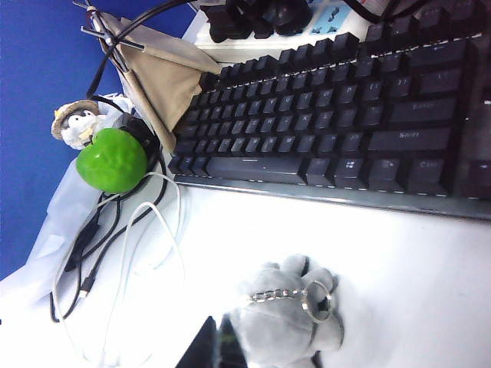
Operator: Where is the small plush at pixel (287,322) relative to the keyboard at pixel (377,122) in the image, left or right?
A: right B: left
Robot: B: left
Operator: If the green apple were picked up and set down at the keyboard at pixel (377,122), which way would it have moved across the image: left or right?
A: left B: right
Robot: B: right
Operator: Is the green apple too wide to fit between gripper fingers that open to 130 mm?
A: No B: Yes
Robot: A: No
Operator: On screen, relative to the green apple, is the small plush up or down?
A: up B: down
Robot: B: down
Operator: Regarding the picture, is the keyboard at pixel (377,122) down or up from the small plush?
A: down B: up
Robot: B: up
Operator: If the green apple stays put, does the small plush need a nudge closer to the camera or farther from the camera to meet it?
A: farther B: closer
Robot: A: farther
